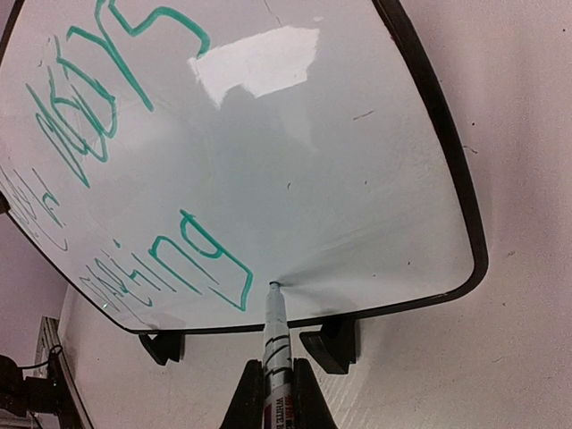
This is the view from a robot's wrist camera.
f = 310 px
Which is farther from the spot the photo was taken from, the surface at (360, 107) or the white marker seen at (275, 340)?
=> white marker seen at (275, 340)
Quick one: depth of the whiteboard seen at (340, 179)? I need it in inches.
=> 3.7
Please report the distance between the lens and the surface at (405, 301). I need it in inches.
=> 4.6
hey which is further back, the surface at (254, 306) or the surface at (338, 110)
=> surface at (254, 306)
Based on this photo, what's the distance between the white marker seen at (275, 340) and the whiteboard seen at (340, 179)? I need it in inches.
=> 2.3
